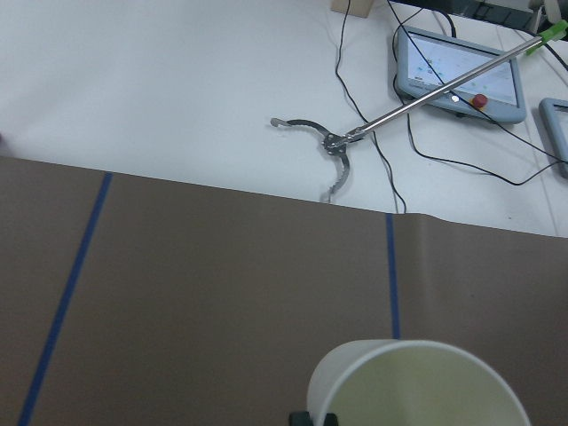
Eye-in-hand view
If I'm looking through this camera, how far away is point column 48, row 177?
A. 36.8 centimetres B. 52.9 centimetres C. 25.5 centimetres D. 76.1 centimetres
B
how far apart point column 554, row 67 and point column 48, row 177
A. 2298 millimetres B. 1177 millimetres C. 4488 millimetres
B
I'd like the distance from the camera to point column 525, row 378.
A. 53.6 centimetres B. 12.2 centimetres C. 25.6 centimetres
A
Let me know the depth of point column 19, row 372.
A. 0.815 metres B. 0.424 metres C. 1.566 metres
B
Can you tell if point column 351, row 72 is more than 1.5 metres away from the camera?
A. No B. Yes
A
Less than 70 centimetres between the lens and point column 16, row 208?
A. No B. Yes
B
